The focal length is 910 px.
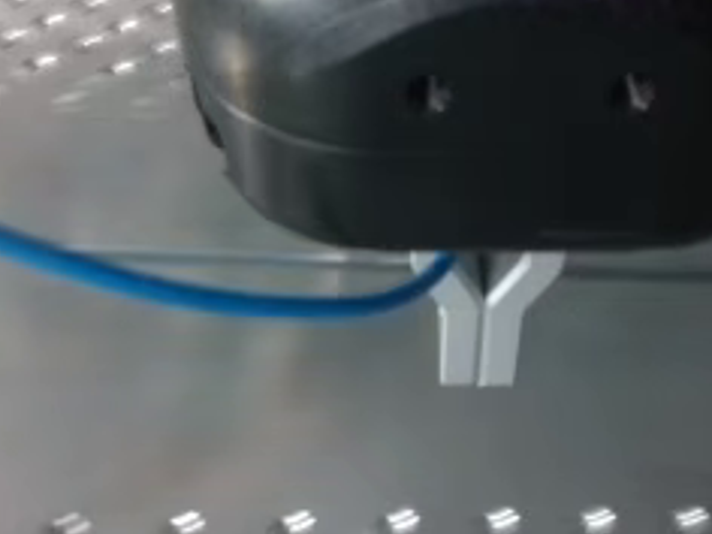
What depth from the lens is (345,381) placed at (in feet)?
0.640

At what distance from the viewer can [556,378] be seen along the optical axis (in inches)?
7.98

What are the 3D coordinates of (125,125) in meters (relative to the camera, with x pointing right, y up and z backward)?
(-0.060, 0.037, -0.245)

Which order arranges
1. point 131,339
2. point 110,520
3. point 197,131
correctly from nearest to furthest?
point 110,520 < point 131,339 < point 197,131

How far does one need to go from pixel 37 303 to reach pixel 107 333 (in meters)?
0.017

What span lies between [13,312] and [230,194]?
60 millimetres

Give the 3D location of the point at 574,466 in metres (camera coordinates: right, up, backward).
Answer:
(0.046, -0.041, -0.187)

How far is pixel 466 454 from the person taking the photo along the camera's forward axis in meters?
0.186

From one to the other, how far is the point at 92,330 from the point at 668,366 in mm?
129

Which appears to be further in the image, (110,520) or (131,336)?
(131,336)

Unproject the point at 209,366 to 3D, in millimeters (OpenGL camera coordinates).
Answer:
(-31, -21, -194)

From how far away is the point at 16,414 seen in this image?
0.180 metres

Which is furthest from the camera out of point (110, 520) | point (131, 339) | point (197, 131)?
point (197, 131)

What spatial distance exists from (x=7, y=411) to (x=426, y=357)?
0.086m

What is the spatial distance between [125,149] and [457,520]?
0.128m

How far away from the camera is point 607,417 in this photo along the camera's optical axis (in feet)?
0.645

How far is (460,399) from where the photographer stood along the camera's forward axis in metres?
0.195

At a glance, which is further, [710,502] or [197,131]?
[197,131]

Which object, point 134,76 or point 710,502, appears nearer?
point 710,502

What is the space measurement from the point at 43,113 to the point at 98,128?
1.4 cm

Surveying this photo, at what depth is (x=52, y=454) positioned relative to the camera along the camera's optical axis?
17.5 centimetres

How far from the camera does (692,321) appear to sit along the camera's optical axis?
22.0 centimetres

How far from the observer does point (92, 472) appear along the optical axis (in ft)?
0.569
